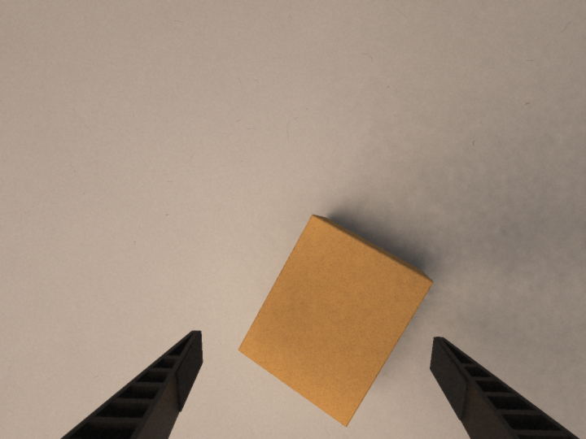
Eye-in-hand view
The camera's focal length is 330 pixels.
Query: How far away along the pointing direction is the box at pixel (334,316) from the gripper fingertips?
Result: 4.2 cm.
Query: In the wrist cam view, is the spot at pixel (114,124) up or down from where the gripper points, and by how much?
Result: 11.3 cm up.
Query: The gripper must shift which way to line up with the box, left or right?
Result: Right.
Query: The gripper must shift which way to line up with the spot at pixel (393,223), left or right?
Result: Right.
